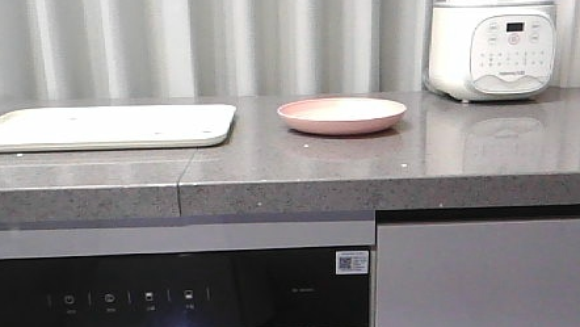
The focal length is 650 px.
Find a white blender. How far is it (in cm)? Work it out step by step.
Pixel: (494, 30)
Edge pixels: (433, 12), (554, 12)
Size in pixels = 554 − 433 = 121 px
Real size ≈ 20.4 cm
Distance from the camera = focal length × real size ÷ size in pixels = 650 × 20.4 ÷ 121 = 109.6 cm
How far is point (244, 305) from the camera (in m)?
0.803
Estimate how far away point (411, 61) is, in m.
1.369
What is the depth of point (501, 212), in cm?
77.5
